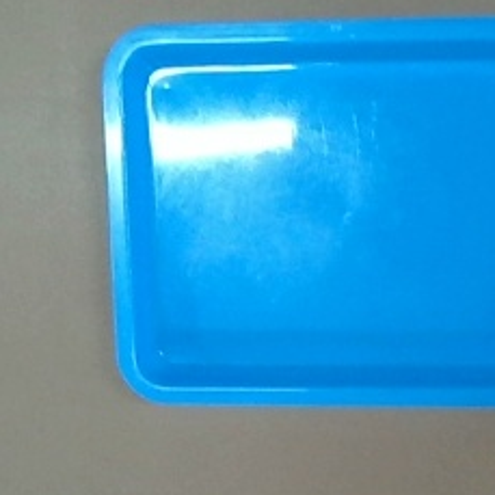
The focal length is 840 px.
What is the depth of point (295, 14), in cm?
58.3
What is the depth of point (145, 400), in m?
0.633
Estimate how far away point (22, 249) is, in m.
0.620
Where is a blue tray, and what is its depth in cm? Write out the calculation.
Position in the image: (351, 202)
Opposite edges: (350, 22), (350, 405)
Apparent size = 405 - 22 = 383 px
Actual size ≈ 26.2 cm
Depth = focal length × actual size / apparent size = 840 × 26.2 / 383 = 57.5 cm
